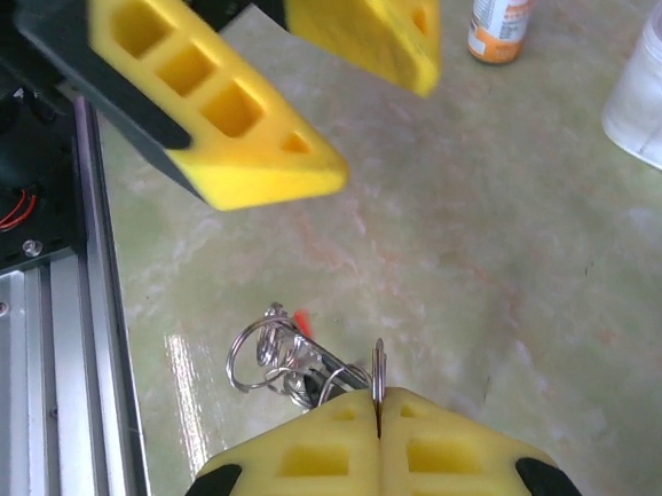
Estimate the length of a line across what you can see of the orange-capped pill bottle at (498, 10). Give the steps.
Physical size ≈ 5.0 cm
Opposite edges: (473, 6), (529, 15)
Size in pixels = √((529 - 473)² + (15 - 6)²) = 57 px
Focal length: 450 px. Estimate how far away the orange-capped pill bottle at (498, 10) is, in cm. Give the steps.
Depth = focal length × physical size / size in pixels = 450 × 5.0 / 57 = 39.5 cm
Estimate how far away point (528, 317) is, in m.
0.315
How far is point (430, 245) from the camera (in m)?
0.346
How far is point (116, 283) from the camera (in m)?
0.354
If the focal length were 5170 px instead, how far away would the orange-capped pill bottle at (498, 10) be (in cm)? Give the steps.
Depth = focal length × physical size / size in pixels = 5170 × 5.0 / 57 = 453.5 cm
